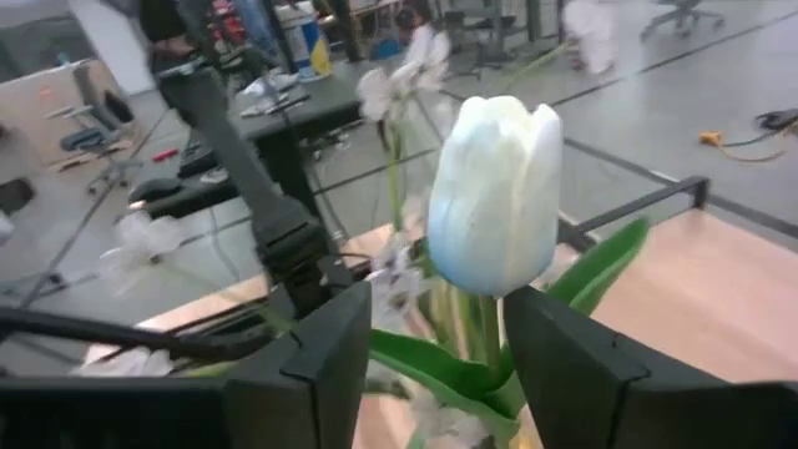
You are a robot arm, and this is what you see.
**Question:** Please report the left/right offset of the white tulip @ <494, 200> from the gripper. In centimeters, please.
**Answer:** 1.1 centimeters to the right

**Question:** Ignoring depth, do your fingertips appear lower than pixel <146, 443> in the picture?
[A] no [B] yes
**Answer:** A

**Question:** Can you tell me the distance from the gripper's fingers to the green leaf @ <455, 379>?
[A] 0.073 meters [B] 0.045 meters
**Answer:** B

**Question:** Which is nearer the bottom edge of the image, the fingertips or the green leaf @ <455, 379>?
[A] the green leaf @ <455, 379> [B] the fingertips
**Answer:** A

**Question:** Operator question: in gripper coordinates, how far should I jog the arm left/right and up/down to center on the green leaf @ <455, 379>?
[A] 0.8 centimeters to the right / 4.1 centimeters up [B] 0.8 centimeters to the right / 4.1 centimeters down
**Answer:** B

